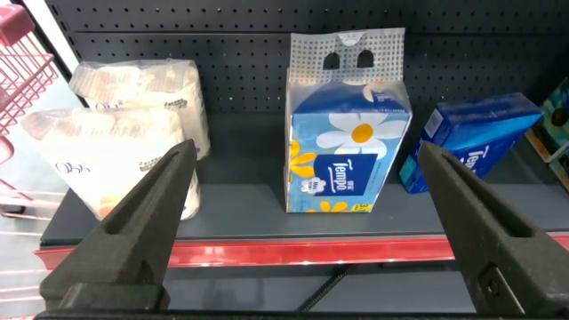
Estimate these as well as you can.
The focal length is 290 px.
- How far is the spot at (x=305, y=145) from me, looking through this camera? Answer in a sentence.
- Along the camera's viewing axis, the spot at (x=305, y=145) is 34.5 cm out.
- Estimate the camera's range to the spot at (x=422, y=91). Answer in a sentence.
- The z-distance from the camera to the spot at (x=422, y=91) is 60.2 cm.
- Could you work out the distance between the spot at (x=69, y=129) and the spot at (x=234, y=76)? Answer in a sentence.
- The direct distance between the spot at (x=69, y=129) and the spot at (x=234, y=76) works out to 29.8 cm.
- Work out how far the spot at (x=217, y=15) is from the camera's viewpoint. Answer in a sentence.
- The distance from the camera to the spot at (x=217, y=15) comes out to 48.4 cm.
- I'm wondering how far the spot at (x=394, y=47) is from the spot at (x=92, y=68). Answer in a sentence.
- The segment joining the spot at (x=92, y=68) and the spot at (x=394, y=47) has a length of 41.9 cm.
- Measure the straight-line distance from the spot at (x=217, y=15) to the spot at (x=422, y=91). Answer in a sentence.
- The 3D distance between the spot at (x=217, y=15) and the spot at (x=422, y=91) comes to 42.6 cm.
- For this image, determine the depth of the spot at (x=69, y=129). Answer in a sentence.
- The spot at (x=69, y=129) is at a depth of 34.6 cm.
